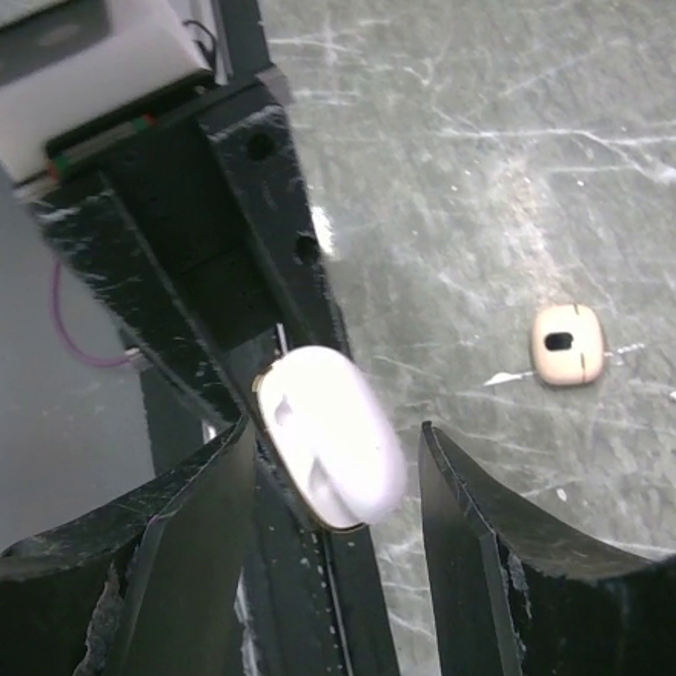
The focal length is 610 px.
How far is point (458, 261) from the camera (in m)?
0.445
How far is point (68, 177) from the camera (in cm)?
15.2
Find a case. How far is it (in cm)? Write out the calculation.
Position in the image: (329, 437)
Edges: (287, 352), (378, 520)
Apparent size = √((378 - 287)² + (520 - 352)²) = 191 px
Physical size ≈ 5.5 cm
Distance from the camera = focal length × physical size / apparent size = 610 × 5.5 / 191 = 17.6 cm
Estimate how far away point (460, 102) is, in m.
0.465
